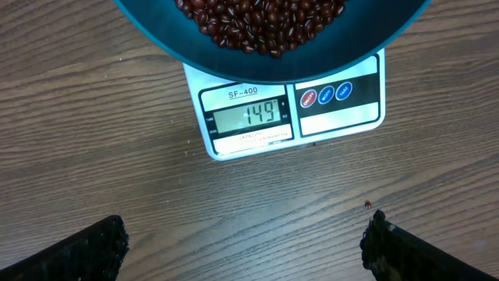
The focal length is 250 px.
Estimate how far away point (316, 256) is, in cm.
25.7
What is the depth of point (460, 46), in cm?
21.5
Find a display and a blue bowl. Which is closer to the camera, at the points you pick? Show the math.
Display: pixel (259, 113), depth ≈ 20.5 cm
Blue bowl: pixel (375, 19), depth ≈ 13.7 cm
Depths: 13.7 < 20.5
Closer to the camera: blue bowl
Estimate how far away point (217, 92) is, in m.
0.20
